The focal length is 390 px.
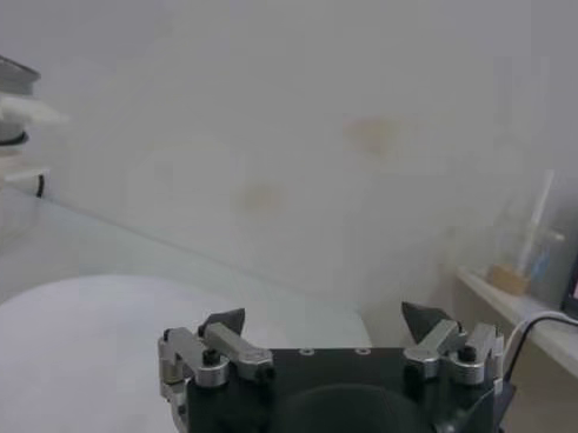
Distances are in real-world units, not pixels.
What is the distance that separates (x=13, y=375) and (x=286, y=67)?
22.08 inches

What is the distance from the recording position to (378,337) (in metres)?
0.761

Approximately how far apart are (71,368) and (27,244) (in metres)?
0.269

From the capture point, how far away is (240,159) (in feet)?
2.285

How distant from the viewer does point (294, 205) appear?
713mm

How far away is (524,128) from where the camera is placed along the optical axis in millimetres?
679

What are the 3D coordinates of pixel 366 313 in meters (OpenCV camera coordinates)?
(0.154, 0.191, 0.755)

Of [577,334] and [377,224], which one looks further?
[377,224]

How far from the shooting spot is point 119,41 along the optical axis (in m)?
0.675

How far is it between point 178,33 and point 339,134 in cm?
31.9

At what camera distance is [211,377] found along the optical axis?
0.143 m

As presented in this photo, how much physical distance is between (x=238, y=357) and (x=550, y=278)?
0.741m

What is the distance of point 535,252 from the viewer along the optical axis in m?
0.640

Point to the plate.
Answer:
[82,342]

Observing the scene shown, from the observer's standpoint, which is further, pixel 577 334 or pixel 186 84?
pixel 186 84

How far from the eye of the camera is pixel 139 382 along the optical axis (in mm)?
360

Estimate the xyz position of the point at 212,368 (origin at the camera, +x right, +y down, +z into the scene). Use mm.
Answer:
(-28, 57, 145)
